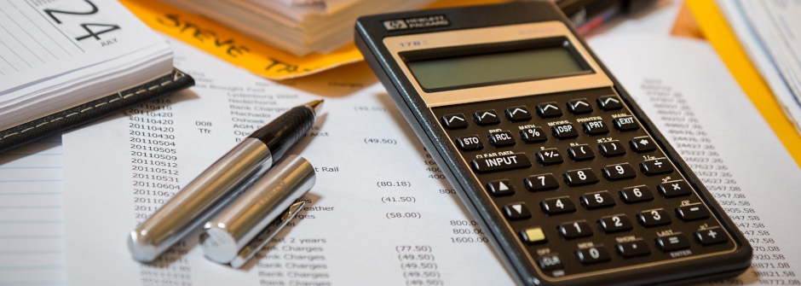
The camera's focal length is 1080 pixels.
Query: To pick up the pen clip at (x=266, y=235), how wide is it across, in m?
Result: 0.004 m
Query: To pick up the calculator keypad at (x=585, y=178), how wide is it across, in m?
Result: 0.067 m
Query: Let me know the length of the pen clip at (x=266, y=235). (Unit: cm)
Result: 3.4 cm
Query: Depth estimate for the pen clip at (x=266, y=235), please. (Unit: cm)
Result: 37.0 cm
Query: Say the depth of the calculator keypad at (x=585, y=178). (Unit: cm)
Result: 38.6 cm
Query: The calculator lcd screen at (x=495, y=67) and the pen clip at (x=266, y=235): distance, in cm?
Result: 12.4 cm
